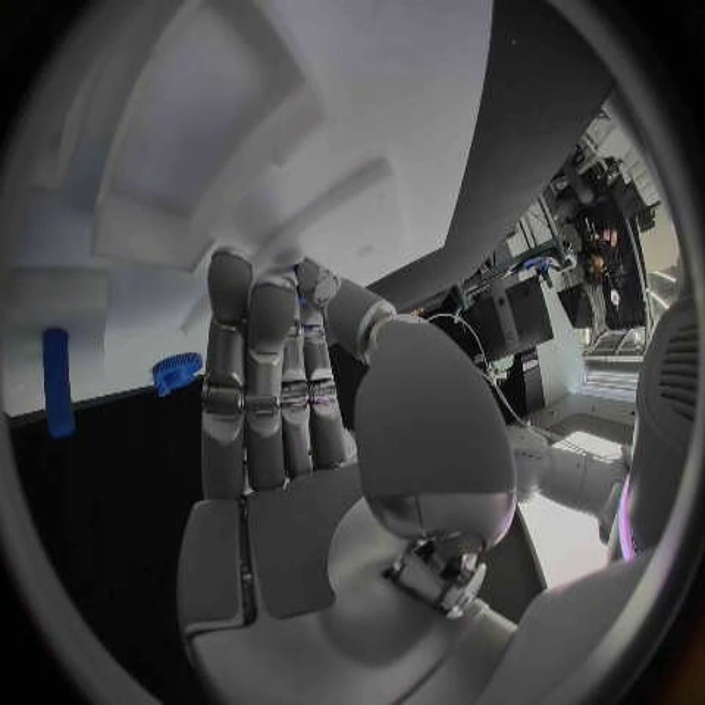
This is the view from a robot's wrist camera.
Given the spot at column 494, row 295 and the spot at column 373, row 197, return the one closer to the camera.
The spot at column 373, row 197
Given the spot at column 397, row 269 and the spot at column 419, row 285, return the one closer to the camera.
The spot at column 397, row 269
Given the spot at column 392, row 162 and the spot at column 447, row 259, return the one closer to the camera.
The spot at column 392, row 162
what depth is the spot at column 381, row 196 at
[centimetres]
About 9.8 centimetres
how far is it the spot at column 392, row 162 to the spot at column 397, row 269
[centimetres]
About 17.1 centimetres
